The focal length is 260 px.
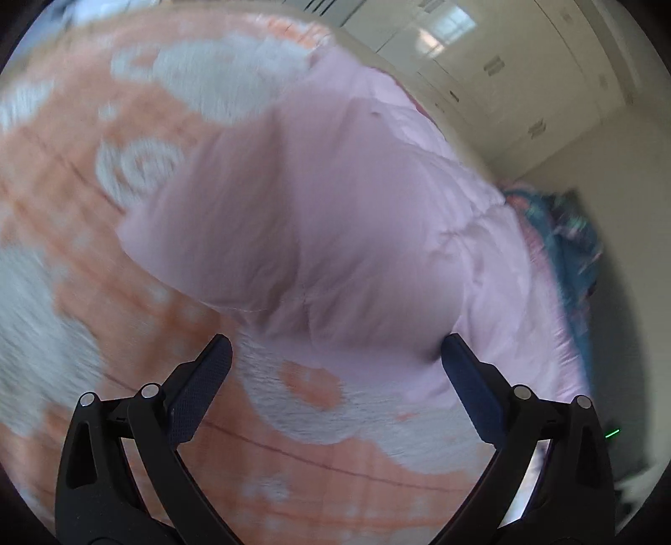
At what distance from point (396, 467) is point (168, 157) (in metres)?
0.270

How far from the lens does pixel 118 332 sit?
86 mm

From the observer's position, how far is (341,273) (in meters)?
0.112

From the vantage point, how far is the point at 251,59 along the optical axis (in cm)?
24.2

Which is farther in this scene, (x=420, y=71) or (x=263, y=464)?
(x=420, y=71)

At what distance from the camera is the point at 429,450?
0.478 ft

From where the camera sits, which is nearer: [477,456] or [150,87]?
[150,87]

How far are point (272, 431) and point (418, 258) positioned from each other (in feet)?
0.378

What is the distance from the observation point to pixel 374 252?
11.2cm

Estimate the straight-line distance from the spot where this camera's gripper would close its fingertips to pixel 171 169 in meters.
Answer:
0.146

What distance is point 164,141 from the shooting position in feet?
0.450

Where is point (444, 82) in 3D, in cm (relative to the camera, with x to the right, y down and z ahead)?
(99.9, -168.4, 176.0)

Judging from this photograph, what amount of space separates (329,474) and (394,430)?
0.053 m

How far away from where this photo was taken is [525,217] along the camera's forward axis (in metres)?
0.913

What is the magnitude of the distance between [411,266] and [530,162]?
306.4 centimetres

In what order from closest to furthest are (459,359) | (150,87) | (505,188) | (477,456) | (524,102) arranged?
(459,359), (150,87), (477,456), (505,188), (524,102)

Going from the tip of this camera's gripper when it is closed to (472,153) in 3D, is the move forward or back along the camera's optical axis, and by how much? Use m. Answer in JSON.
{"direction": "forward", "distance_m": 1.087}

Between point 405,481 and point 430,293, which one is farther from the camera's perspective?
point 405,481

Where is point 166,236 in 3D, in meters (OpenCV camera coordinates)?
(-0.082, -0.015, 0.106)

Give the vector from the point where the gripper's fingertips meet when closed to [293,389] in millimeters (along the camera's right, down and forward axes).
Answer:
(-23, 34, 2)

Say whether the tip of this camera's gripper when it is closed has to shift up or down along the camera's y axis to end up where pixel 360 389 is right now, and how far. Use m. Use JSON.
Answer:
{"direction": "down", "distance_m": 0.043}

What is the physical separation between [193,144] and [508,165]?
300.7 centimetres

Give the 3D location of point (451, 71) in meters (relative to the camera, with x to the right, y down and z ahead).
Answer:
(1.038, -1.760, 1.645)

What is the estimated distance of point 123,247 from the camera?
0.101 metres

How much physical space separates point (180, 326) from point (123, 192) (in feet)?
0.284

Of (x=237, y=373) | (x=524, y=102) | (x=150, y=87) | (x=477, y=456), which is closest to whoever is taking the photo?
(x=237, y=373)

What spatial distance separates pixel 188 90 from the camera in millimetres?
165
